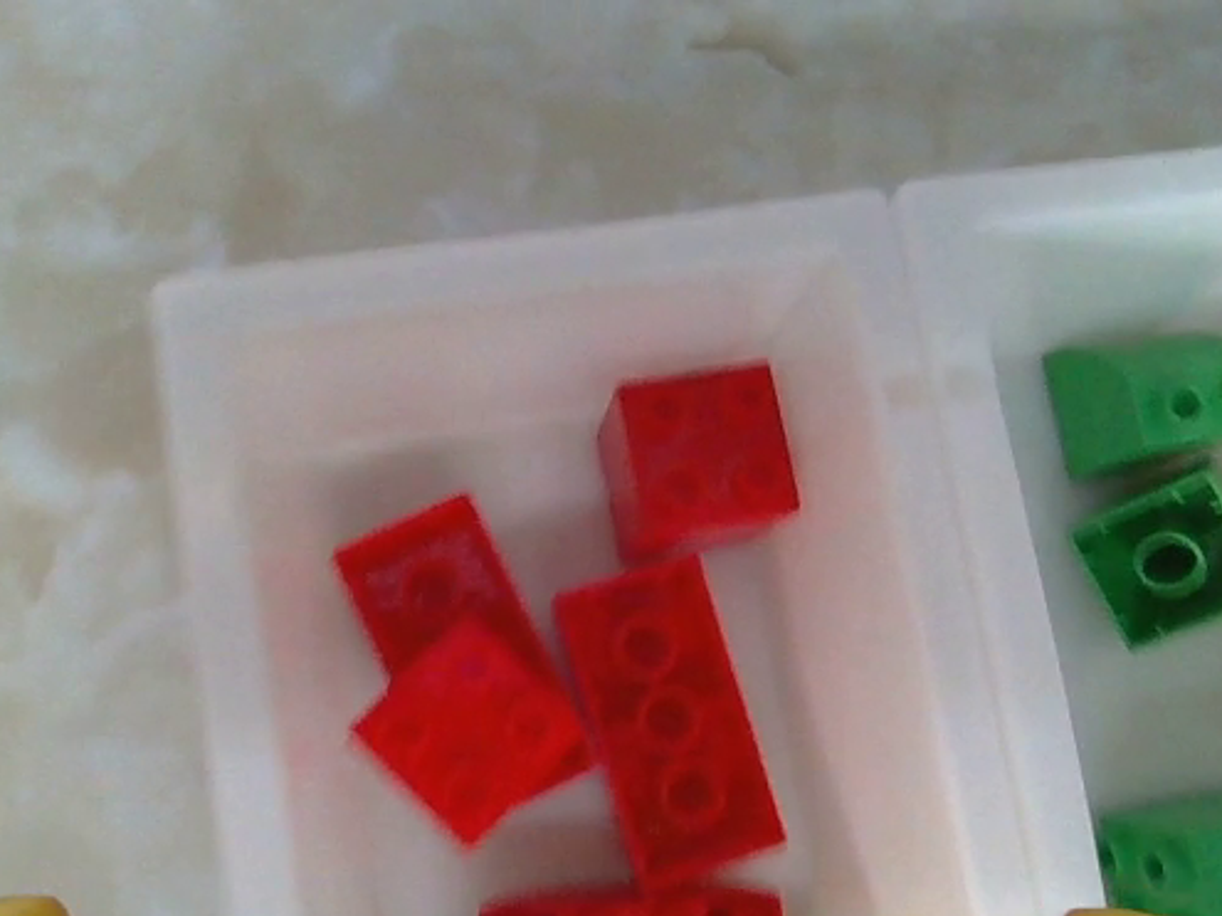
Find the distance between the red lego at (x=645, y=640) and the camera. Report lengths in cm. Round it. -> 20
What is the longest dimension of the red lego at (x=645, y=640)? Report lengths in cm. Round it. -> 6
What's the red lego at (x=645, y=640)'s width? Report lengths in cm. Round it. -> 3
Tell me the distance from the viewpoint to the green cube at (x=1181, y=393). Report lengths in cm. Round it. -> 21
